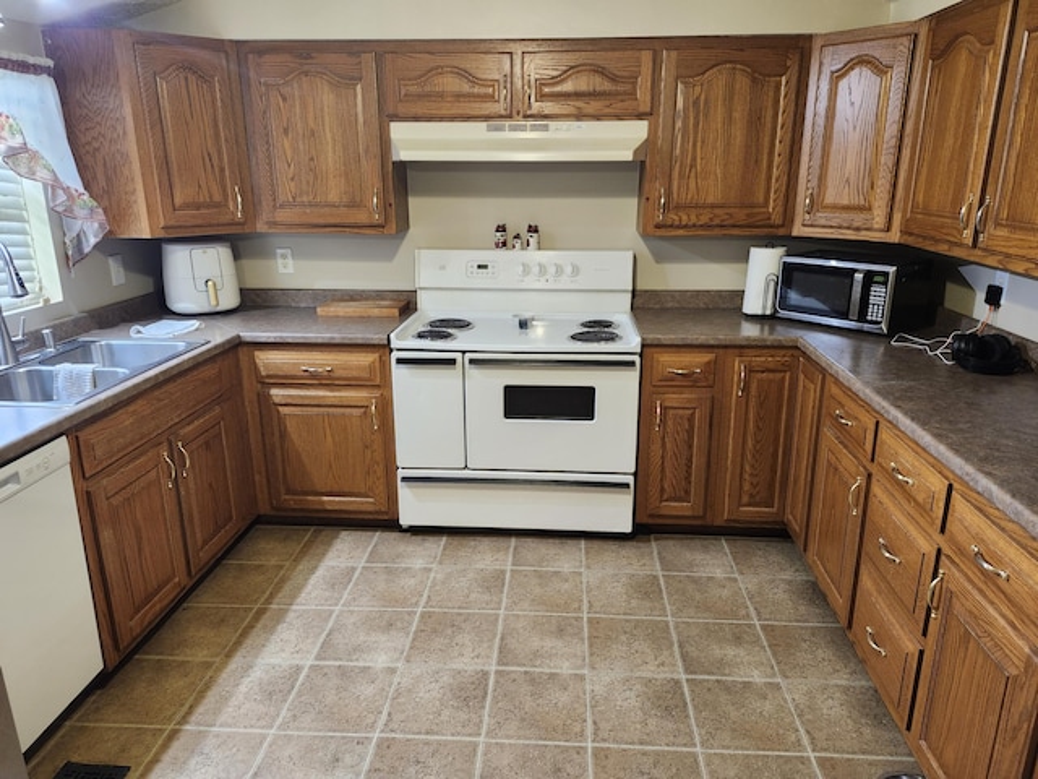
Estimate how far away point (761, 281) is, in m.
3.021
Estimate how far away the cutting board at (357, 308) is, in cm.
320.7
